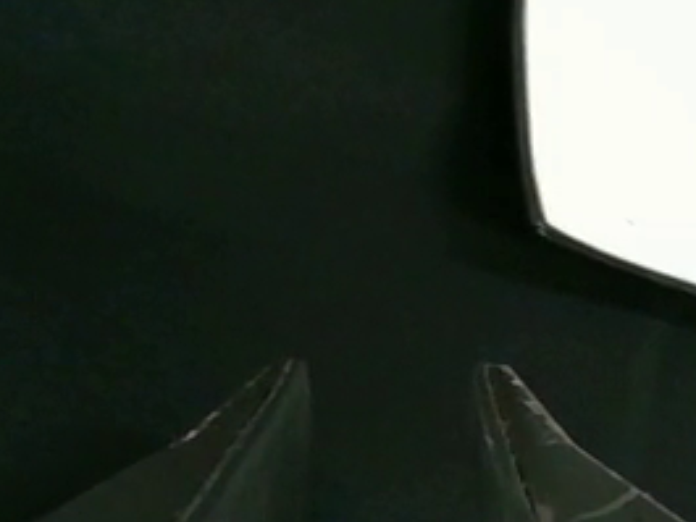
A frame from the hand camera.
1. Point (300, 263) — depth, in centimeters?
20.8 cm
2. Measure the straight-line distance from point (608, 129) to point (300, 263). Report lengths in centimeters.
7.8 cm
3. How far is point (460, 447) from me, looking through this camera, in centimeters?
21.5 cm
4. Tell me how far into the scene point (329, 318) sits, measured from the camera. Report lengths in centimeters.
20.8 cm
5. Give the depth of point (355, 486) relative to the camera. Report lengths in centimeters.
20.3 cm
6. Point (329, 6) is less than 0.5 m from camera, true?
yep
